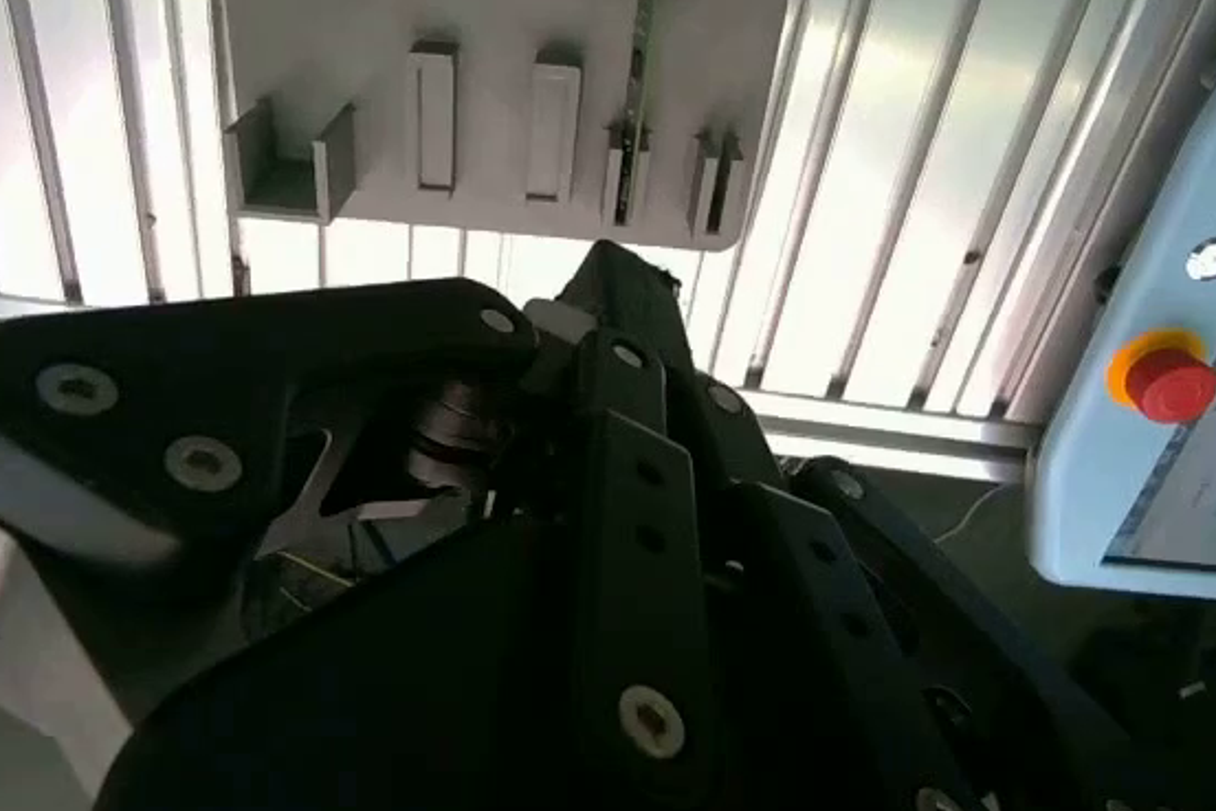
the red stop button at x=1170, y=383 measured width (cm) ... 2.9
